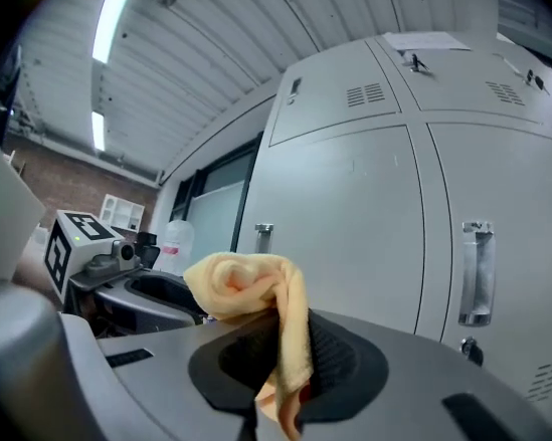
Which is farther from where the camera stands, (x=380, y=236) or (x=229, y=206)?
(x=229, y=206)

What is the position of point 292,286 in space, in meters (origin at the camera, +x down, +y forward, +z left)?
(0.043, 0.093, -0.010)

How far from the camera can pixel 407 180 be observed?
14.2cm

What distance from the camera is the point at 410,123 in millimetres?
151

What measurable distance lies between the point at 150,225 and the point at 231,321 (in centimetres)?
504.8

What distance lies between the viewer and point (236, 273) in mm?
79

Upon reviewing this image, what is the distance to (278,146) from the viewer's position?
1.001 ft

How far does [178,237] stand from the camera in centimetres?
123.7

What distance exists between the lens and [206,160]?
2.54m

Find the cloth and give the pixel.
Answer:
(259, 287)

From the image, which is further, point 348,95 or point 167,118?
point 167,118

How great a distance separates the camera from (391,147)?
16.3 cm

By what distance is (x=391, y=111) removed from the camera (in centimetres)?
17.4

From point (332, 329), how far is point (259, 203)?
24.5cm

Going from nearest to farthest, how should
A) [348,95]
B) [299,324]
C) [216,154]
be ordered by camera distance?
[299,324]
[348,95]
[216,154]

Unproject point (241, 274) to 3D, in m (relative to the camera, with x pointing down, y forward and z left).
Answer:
(0.029, 0.080, 0.019)

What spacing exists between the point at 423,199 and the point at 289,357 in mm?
199

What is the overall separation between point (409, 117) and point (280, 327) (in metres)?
0.30
